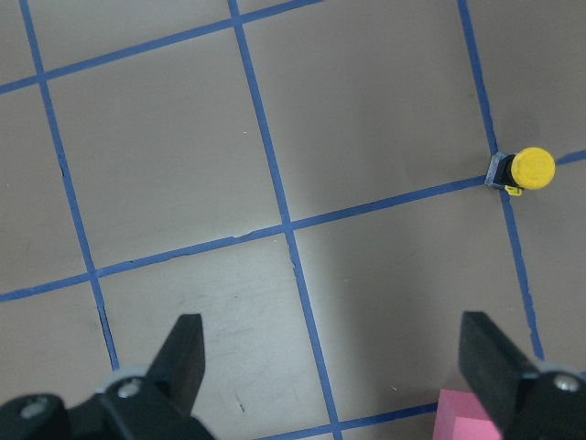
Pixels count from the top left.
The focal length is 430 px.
The distance from the camera to the surface at x=8, y=373 is 20.3 in.
The estimated depth of the surface at x=32, y=224 from the camera is 19.8 in.
The camera sees the surface at x=282, y=193 at a depth of 18.9 in.
The range from the camera to the surface at x=507, y=395 is 4.3 in.
The surface at x=506, y=324 lies at roughly 18.5 in from the camera.
